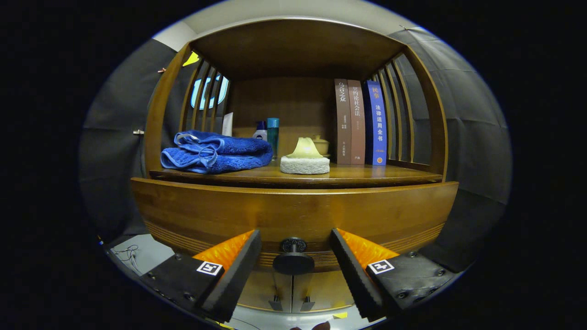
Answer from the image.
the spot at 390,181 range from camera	0.17 meters
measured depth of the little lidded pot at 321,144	0.42 meters
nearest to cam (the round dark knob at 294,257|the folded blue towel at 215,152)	The round dark knob
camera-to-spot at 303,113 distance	0.49 meters
